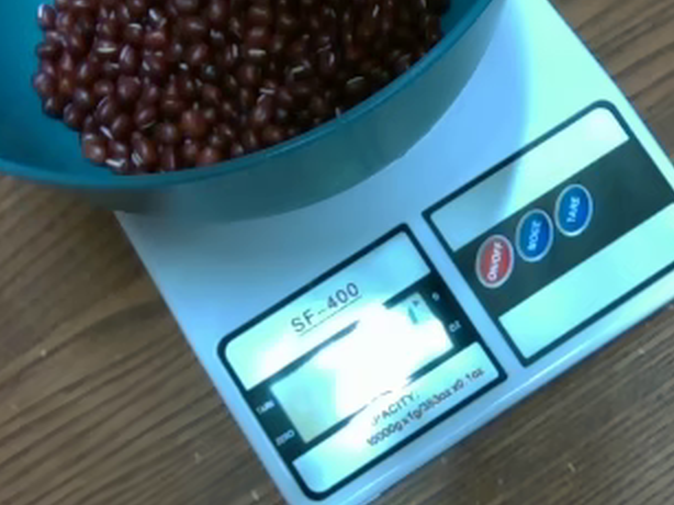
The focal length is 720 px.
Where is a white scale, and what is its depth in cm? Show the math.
Location: (385, 308)
Edge pixels: (211, 379), (637, 117)
Apparent span = sqrt((637 - 211)^2 + (379 - 117)^2) = 500 px
Real span: about 15.2 cm
Depth = focal length * real span / apparent span = 720 * 15.2 / 500 = 21.9 cm
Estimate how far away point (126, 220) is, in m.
0.22
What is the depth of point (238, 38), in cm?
19.7
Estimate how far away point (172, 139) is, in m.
0.19
